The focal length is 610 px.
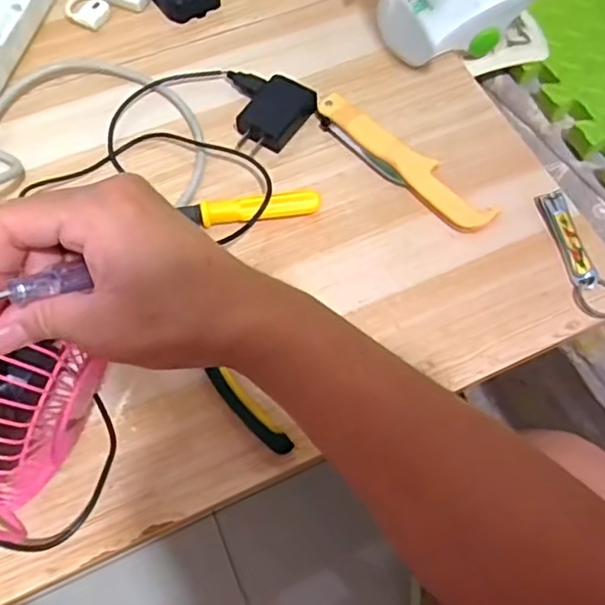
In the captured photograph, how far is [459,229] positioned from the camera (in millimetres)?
426

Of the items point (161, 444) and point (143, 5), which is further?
point (143, 5)

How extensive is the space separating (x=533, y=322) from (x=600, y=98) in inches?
9.65

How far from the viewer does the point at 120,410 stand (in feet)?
1.221

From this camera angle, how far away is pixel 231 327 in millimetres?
235

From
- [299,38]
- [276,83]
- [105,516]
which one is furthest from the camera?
[299,38]

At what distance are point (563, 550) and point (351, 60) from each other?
405mm

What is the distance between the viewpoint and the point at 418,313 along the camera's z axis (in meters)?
0.397

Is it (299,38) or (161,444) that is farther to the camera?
(299,38)

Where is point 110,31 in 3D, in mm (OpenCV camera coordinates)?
(-165, -233, 516)

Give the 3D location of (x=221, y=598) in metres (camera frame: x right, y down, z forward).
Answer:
(-0.102, 0.373, 0.784)

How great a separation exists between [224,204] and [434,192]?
0.150 meters

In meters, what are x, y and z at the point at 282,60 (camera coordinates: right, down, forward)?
(-0.016, -0.202, 0.502)

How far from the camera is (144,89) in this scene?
0.484m

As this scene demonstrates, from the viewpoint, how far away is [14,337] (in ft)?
0.792

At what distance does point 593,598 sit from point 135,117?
1.413 ft

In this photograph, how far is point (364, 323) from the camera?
1.318ft

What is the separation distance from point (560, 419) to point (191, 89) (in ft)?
1.511

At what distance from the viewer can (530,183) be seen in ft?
1.458

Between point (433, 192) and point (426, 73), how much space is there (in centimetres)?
12.8

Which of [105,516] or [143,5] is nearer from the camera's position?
[105,516]

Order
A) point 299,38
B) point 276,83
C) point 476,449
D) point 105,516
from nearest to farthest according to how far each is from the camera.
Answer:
1. point 476,449
2. point 105,516
3. point 276,83
4. point 299,38

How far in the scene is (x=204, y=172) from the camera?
0.456m
